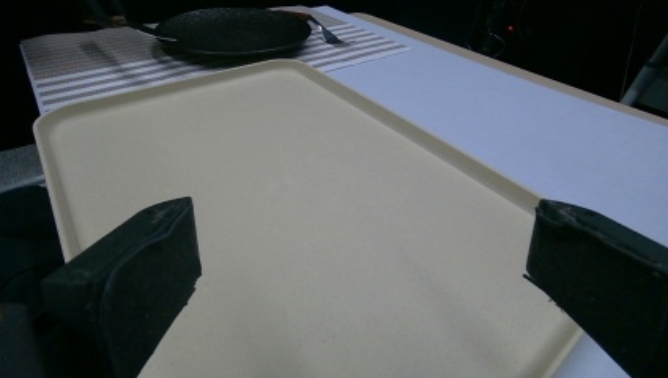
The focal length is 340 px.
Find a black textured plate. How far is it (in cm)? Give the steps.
Pixel: (226, 32)
Edge pixels: (158, 32), (311, 32)
Span in the image = 311 − 158 = 153 px
Real span ≈ 20.6 cm
Depth = focal length × real span ÷ span in the image = 340 × 20.6 ÷ 153 = 45.8 cm
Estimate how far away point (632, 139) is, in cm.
32.9
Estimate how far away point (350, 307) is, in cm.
18.2
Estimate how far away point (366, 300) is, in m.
0.185
